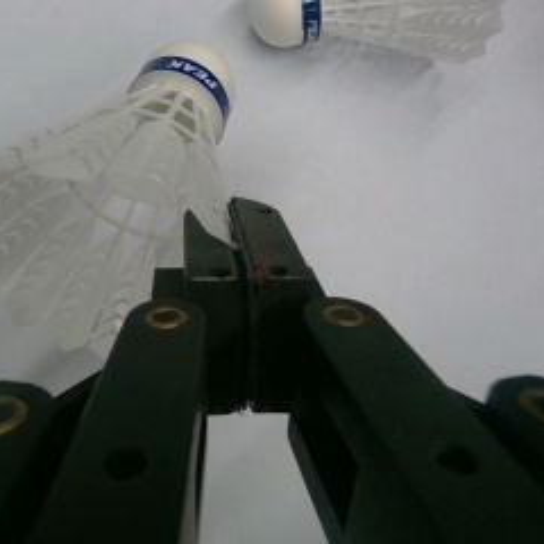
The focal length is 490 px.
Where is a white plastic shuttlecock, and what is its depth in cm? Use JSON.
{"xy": [436, 28], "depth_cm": 16.6}
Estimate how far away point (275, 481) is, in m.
0.16
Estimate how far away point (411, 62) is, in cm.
19.9
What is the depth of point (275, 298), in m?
0.09
